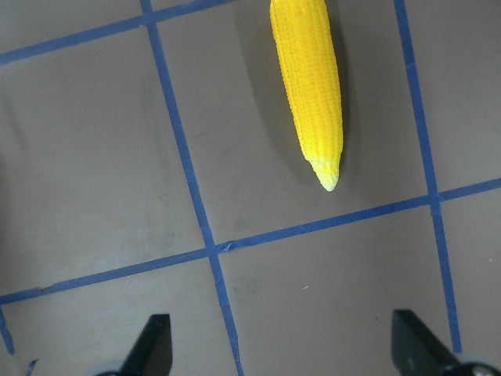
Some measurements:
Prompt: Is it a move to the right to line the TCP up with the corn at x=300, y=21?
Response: Yes

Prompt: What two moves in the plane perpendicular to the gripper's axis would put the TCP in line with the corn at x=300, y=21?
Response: 2.6 cm to the right; 18.1 cm up.

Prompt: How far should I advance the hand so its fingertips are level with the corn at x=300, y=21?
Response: Approx. 16.1 cm.

